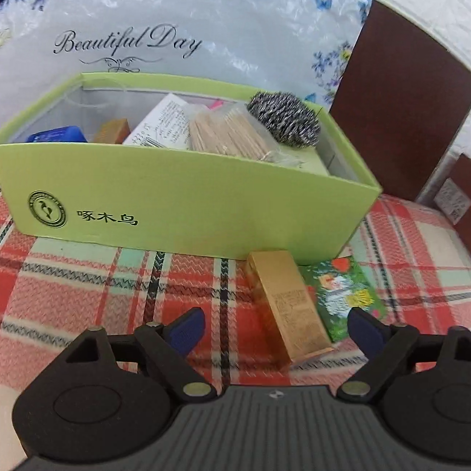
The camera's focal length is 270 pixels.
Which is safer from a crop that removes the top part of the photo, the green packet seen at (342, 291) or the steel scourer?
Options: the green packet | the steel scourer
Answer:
the green packet
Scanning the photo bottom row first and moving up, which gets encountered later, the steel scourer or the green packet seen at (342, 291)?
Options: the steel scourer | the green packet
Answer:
the steel scourer
